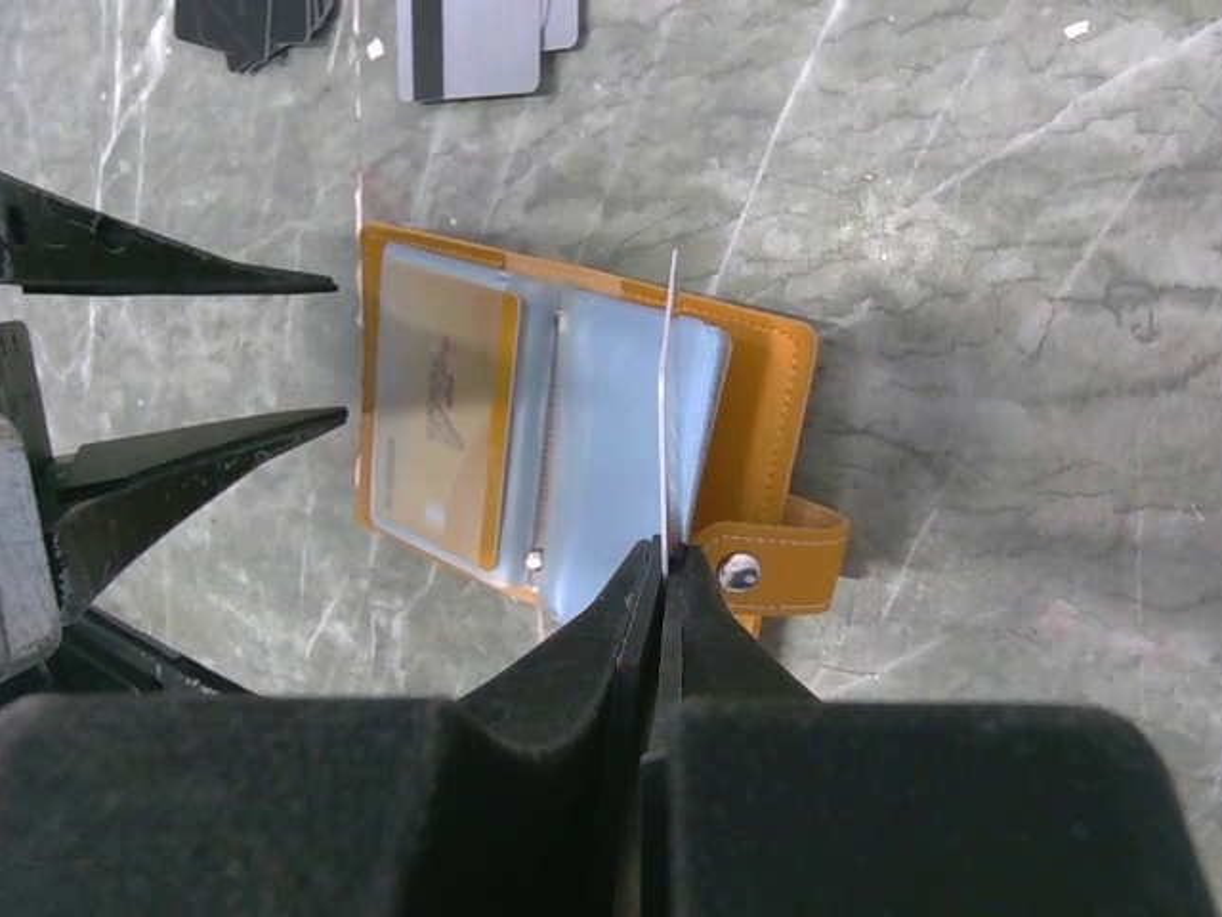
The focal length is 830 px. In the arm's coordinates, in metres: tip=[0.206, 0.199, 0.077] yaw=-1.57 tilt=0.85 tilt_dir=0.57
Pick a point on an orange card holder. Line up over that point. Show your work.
Orange card holder: at (776, 384)
Spot straight below the gripper: (787, 503)
Error right in the image ≈ -0.004 m
Error up in the image ≈ 0.027 m
Image right, in the arm's axes = (cos(yaw), sin(yaw)) = (cos(-1.57), sin(-1.57)) = (0.001, -1.000)
Image up, in the arm's axes = (-sin(yaw), cos(yaw)) = (1.000, 0.001)
Move = error right × image right + error up × image up = -0.004 × (0.001, -1.000) + 0.027 × (1.000, 0.001) = (0.027, 0.004) m
Goal = tip + move = (0.206, 0.199) + (0.027, 0.004) = (0.233, 0.203) m
Distance to move = √(0.027² + 0.004²) = 0.027 m
Lined up before the move (within 0.02 m)? 0.027 ≥ 0.02, so no
